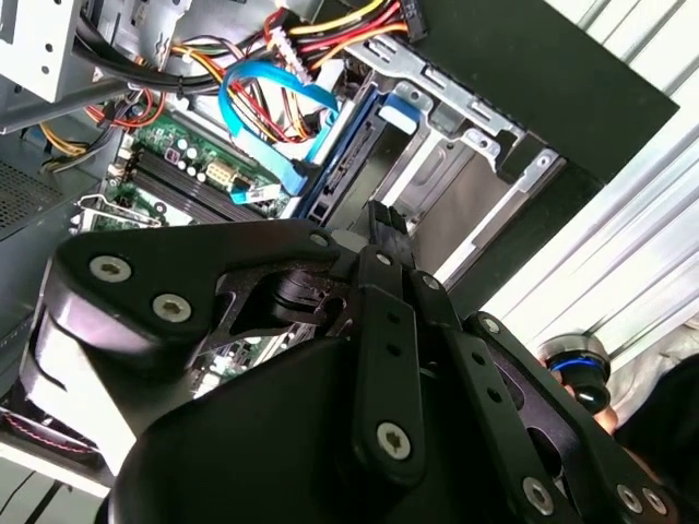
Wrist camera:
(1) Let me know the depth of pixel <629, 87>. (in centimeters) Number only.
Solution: 15.2
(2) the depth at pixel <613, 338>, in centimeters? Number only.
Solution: 41.6
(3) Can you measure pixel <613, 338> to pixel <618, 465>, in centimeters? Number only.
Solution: 38.6
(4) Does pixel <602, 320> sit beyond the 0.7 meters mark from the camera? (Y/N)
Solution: N.
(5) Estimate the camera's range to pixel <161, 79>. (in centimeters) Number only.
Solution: 27.8
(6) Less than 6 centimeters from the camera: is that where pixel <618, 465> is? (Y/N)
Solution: N.
